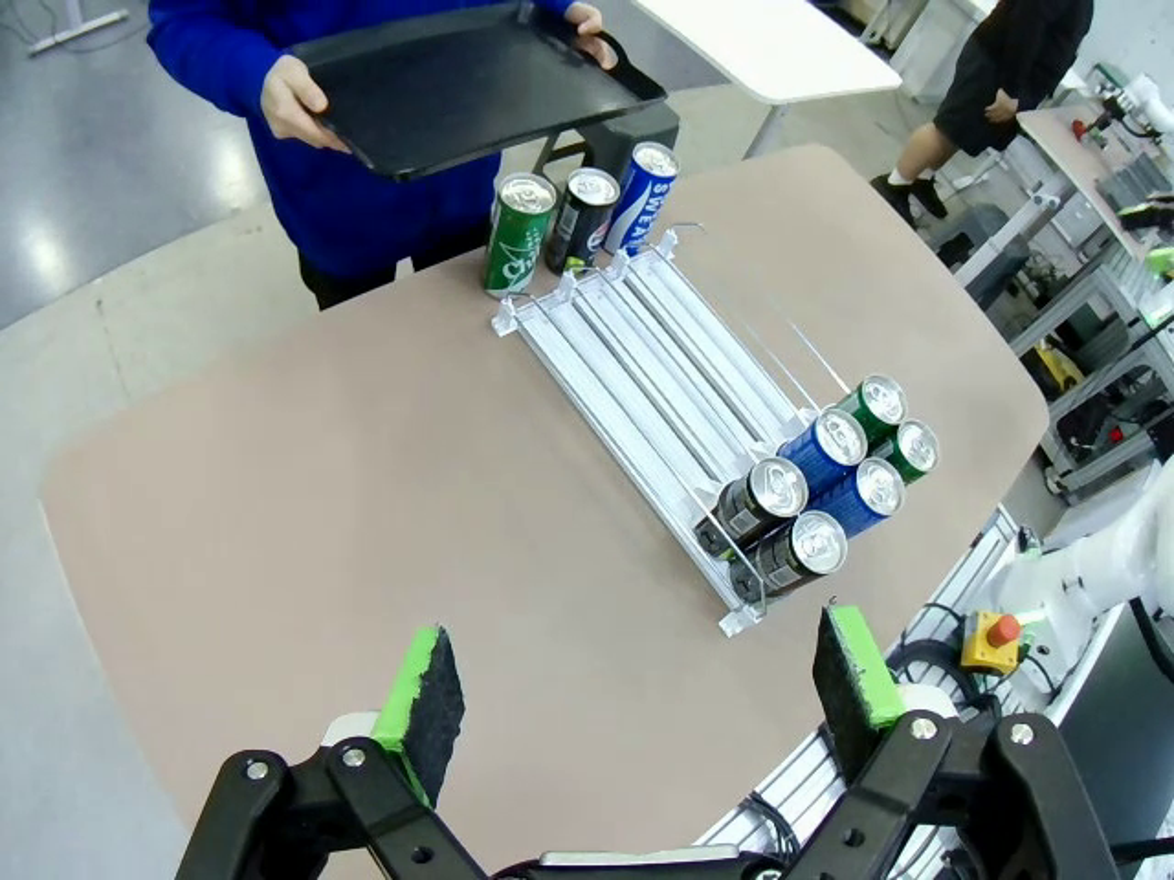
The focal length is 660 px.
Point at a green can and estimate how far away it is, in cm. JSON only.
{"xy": [523, 206], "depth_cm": 55.9}
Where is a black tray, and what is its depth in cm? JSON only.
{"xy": [430, 92], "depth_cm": 56.2}
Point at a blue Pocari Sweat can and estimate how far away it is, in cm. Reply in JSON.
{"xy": [866, 495], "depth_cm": 51.0}
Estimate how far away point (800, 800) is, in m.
0.67
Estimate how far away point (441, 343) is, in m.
0.63
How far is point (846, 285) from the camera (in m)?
0.83
